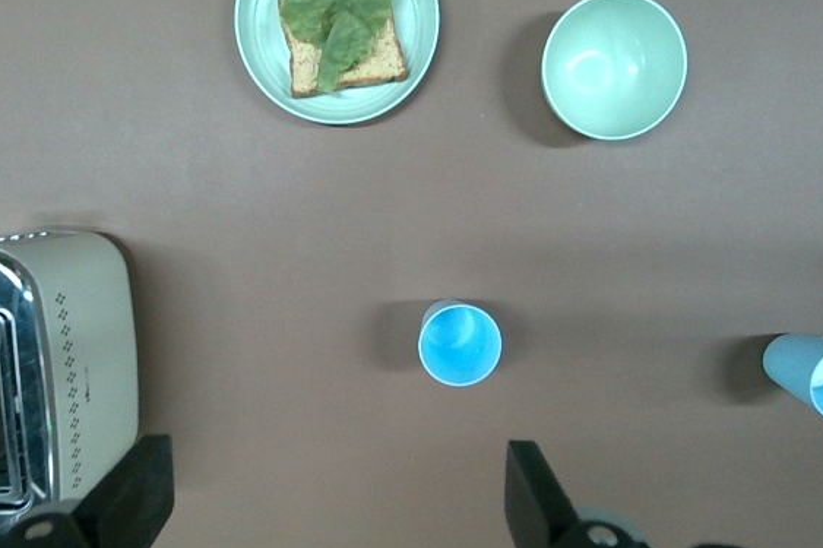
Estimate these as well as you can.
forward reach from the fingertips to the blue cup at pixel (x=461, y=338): 432mm
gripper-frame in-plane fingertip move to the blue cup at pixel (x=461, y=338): right: 100mm, down: 63mm
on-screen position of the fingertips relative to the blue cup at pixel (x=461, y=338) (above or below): below
